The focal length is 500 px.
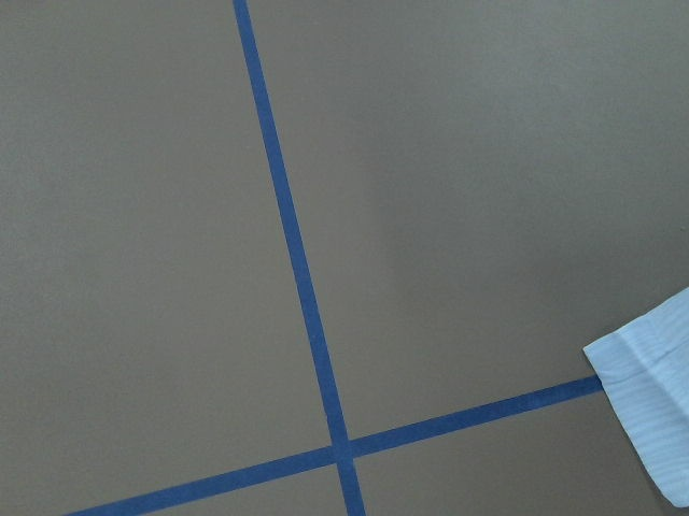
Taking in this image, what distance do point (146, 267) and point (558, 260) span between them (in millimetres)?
263

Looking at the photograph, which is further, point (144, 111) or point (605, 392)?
point (144, 111)

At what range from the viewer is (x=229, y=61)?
356mm

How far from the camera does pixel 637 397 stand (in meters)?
0.301

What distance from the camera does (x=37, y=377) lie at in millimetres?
293

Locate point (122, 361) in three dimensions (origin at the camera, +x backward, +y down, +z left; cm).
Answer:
(-29.7, 6.0, 13.2)

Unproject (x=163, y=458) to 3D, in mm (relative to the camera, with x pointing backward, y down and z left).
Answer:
(-284, 112, 103)

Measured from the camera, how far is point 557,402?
30.1 cm

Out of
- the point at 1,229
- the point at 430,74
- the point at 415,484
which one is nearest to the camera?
the point at 415,484

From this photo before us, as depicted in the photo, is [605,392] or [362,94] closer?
[605,392]

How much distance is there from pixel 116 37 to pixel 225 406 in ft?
0.889

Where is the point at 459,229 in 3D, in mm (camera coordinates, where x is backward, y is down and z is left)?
(-329, -21, -75)

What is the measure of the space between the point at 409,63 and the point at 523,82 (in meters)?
0.083

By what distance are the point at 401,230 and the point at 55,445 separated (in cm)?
24.1

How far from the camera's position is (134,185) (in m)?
0.328

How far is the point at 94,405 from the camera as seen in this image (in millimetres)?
290

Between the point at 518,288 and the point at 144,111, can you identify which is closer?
the point at 518,288

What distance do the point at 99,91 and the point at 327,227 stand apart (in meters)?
0.186

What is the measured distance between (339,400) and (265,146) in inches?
6.82

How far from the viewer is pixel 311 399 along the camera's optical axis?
29.6cm

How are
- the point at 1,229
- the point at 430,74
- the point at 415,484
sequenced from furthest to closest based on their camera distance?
the point at 430,74
the point at 1,229
the point at 415,484

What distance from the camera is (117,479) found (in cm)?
28.0

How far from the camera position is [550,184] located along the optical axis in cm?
34.0
